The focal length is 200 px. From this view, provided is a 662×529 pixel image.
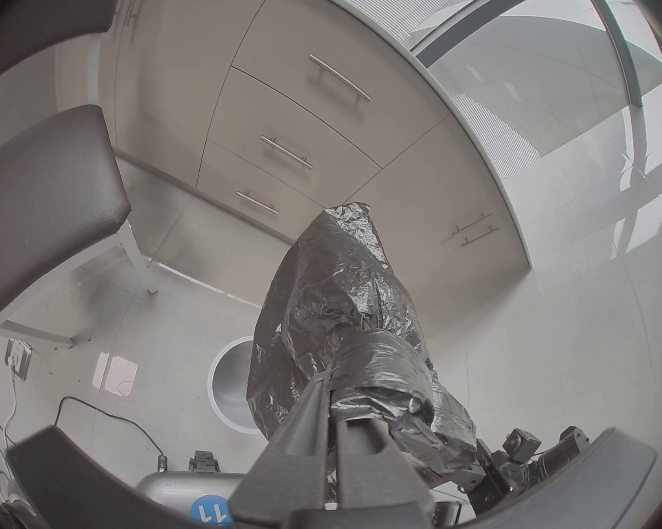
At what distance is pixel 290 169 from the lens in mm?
544

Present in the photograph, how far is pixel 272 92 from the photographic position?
0.366 metres

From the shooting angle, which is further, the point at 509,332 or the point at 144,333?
the point at 509,332

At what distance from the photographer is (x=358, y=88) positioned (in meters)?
0.329

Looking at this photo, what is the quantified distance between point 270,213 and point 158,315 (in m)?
0.512

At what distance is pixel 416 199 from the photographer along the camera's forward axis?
56.6 centimetres

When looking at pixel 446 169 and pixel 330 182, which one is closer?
pixel 446 169

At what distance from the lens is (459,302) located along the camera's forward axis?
0.918 m

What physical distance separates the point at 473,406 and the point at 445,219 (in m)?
0.786

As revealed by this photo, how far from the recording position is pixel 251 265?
2.544 feet

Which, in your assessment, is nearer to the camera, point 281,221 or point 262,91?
point 262,91

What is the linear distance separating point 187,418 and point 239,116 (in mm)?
860

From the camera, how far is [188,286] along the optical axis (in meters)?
0.601

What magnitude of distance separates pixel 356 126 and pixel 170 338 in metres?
0.789

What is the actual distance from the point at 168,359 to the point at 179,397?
122mm

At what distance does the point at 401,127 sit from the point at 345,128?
0.432ft

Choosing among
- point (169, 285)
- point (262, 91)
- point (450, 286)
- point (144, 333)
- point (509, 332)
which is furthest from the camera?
point (450, 286)

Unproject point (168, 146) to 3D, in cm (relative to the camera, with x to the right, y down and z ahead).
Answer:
(-51.4, -38.0, 48.0)

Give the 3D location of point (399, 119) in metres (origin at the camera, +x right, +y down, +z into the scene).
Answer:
(0.156, -0.326, 0.388)

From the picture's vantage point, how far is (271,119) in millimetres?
423

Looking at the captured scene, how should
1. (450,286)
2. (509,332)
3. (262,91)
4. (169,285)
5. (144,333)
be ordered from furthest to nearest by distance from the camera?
(450,286) > (509,332) > (169,285) > (144,333) > (262,91)

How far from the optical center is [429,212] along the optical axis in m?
0.597

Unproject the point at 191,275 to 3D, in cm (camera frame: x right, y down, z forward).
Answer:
(-48.6, 3.4, 61.9)
